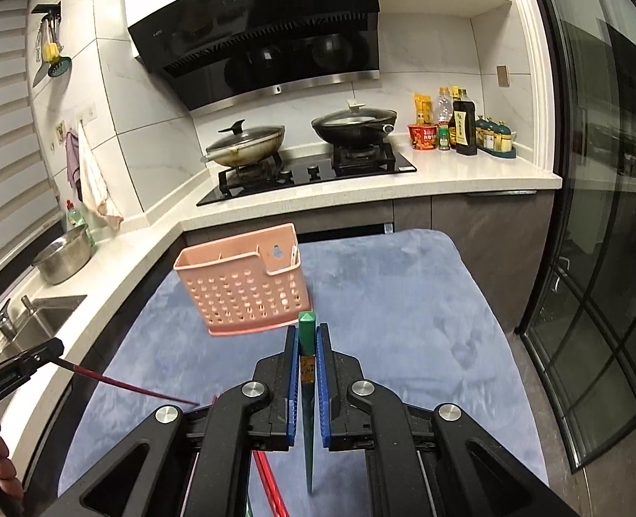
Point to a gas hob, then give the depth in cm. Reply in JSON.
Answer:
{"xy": [307, 174], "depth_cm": 94.3}

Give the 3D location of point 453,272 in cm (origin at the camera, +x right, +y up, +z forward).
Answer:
(25.1, -2.5, 47.4)

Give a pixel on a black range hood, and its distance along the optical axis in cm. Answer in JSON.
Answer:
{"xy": [262, 48], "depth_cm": 86.6}

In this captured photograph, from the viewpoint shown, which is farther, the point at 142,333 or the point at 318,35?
the point at 318,35

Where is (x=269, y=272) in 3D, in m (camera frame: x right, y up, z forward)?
(-0.068, -0.020, 0.391)

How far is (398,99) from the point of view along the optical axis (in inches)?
43.60

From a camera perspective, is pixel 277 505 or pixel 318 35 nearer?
pixel 277 505

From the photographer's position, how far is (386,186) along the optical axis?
752mm

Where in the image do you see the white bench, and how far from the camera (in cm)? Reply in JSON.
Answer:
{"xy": [465, 179], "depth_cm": 71.8}

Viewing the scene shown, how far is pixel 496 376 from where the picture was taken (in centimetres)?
28.7

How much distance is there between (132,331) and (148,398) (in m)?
0.200

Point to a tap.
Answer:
(3, 326)

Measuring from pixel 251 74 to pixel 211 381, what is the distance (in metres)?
1.142

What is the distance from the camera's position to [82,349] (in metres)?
0.398

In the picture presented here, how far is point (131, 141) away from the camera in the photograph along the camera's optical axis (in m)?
0.755

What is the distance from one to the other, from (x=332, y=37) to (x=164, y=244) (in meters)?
0.972

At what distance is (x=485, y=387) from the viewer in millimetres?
281

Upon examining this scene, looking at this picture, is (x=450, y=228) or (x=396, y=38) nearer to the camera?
(x=450, y=228)

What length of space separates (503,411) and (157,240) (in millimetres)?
879

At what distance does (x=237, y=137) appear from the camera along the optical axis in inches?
36.57

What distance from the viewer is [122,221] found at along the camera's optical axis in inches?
33.17
